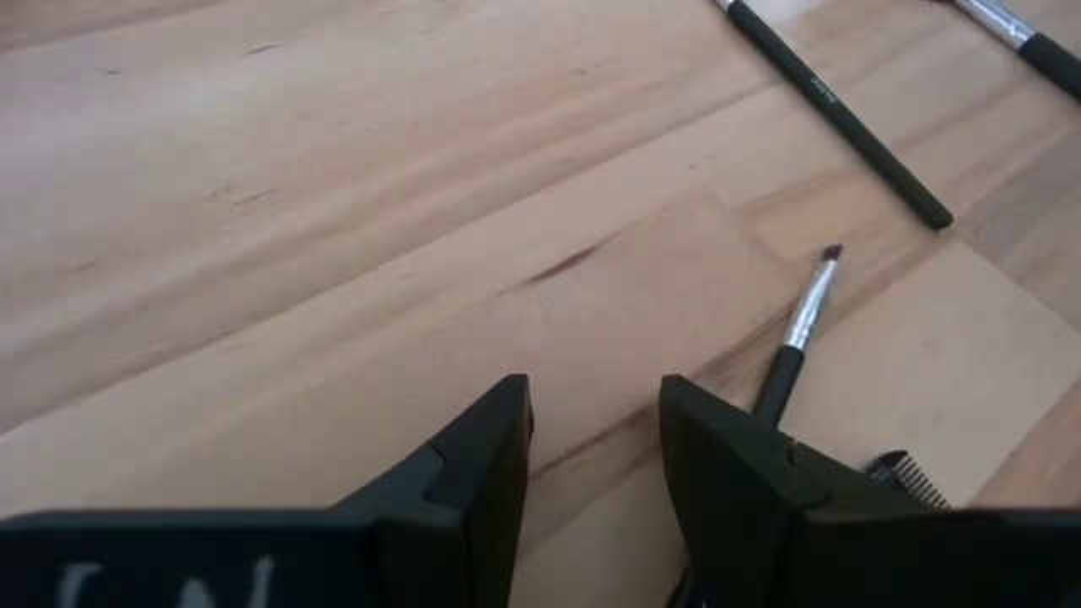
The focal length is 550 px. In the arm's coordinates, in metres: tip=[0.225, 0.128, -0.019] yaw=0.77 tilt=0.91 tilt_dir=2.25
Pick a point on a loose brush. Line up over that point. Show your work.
Loose brush: pixel (803, 331)
Spot straight below the gripper: (595, 404)
Offset right in the picture ~ 0.045 m
Offset up in the picture ~ 0.016 m
Picture right, in the arm's axes = (cos(yaw), sin(yaw)) = (cos(0.77), sin(0.77)) = (0.718, 0.696)
Picture up, in the arm's axes = (-sin(yaw), cos(yaw)) = (-0.696, 0.718)
Move = offset right * picture right + offset up * picture up = 0.045 * (0.718, 0.696) + 0.016 * (-0.696, 0.718) = (0.021, 0.043) m
Goal = tip + move = (0.225, 0.128) + (0.021, 0.043) = (0.246, 0.171) m
Length of the move = sqrt(0.021**2 + 0.043**2) = 0.048 m
Lined up before the move (within 0.02 m)? 0.048 >= 0.02, so no
